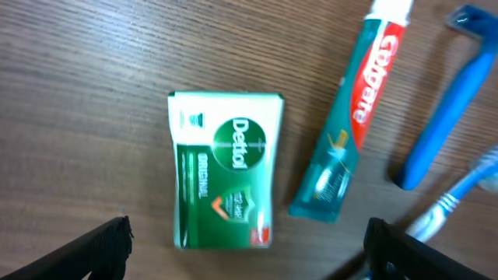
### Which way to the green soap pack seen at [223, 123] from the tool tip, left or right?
Left for the green soap pack seen at [223, 123].

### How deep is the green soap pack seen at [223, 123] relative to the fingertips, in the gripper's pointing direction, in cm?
Roughly 4.5 cm ahead of the tips.

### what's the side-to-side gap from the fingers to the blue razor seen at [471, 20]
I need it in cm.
13.1 cm to the right, roughly.

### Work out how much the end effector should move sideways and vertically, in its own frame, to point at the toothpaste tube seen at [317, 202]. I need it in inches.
To center the toothpaste tube seen at [317, 202] on the tool axis, the gripper moves 1.7 in to the right and 1.3 in down.

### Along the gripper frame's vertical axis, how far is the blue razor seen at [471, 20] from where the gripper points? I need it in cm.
In gripper coordinates, the vertical correction needed to align with the blue razor seen at [471, 20] is 7.1 cm up.

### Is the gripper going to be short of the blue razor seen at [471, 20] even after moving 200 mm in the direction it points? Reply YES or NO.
NO

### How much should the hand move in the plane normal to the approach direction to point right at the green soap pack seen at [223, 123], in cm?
Go 1.2 cm to the left and 2.5 cm up.

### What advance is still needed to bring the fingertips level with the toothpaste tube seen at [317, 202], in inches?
Something like 2.2 in.

